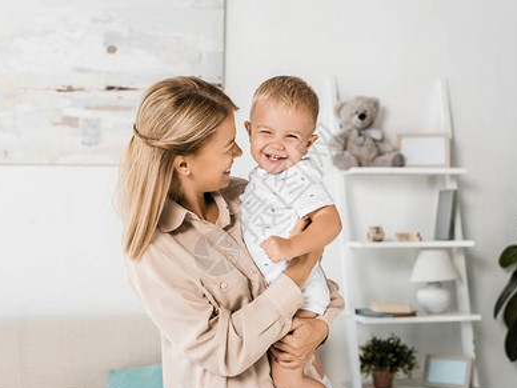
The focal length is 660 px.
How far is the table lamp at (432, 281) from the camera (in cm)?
296.9
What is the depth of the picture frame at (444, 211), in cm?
306.4
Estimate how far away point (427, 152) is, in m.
3.10
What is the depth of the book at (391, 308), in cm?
291.6
